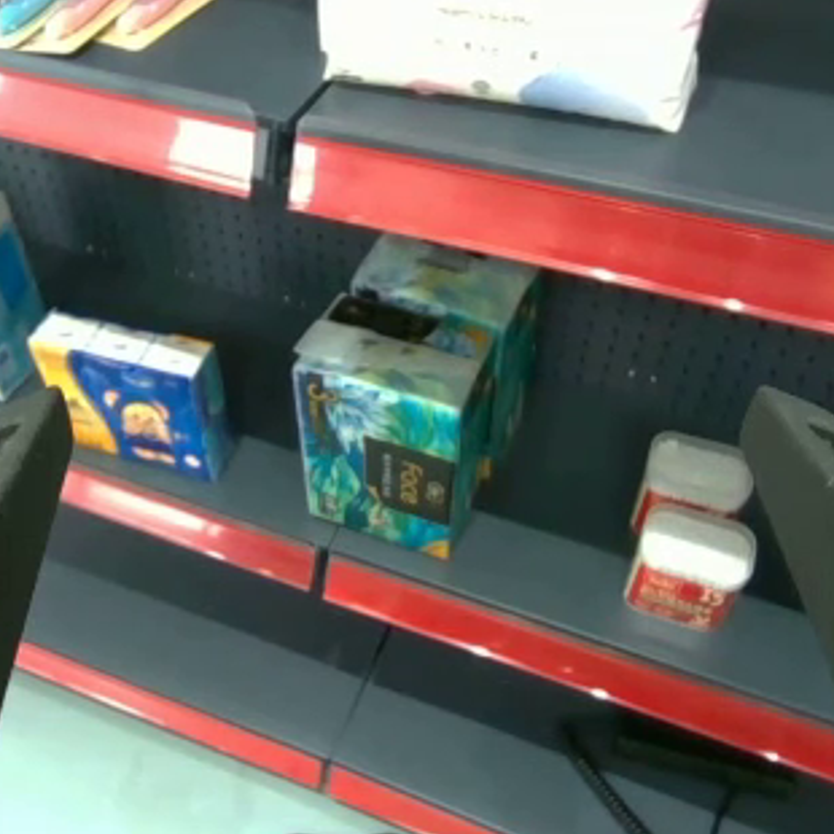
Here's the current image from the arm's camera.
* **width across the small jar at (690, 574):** 0.080 meters
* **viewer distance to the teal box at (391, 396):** 0.618 meters
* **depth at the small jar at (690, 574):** 0.659 meters
